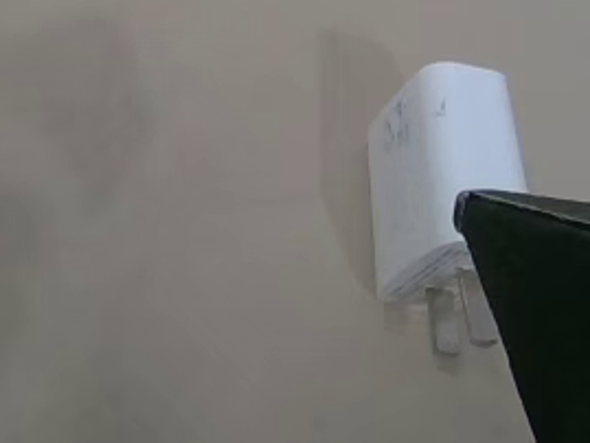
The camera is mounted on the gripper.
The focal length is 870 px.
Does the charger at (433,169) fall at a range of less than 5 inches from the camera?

Nope

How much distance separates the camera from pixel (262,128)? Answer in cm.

Approx. 22.5 centimetres

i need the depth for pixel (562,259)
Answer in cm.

Approx. 8.8 centimetres

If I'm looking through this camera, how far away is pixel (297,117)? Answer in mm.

Approx. 230 millimetres

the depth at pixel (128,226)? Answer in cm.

Approx. 19.7 centimetres

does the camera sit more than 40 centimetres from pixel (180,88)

Nope

